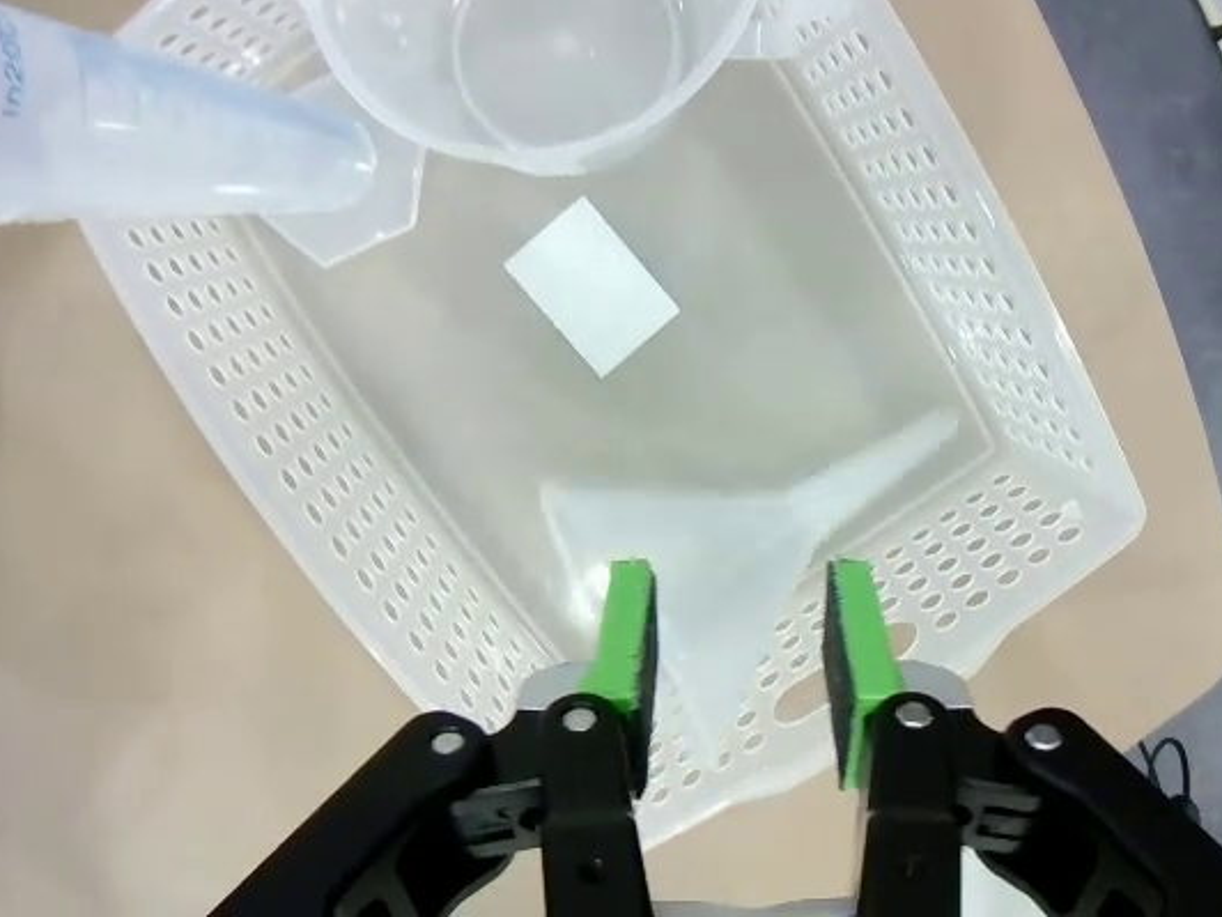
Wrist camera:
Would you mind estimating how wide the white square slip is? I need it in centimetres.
3.4 cm

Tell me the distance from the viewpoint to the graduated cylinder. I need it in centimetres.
11.2 cm

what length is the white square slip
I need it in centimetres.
5.1 cm

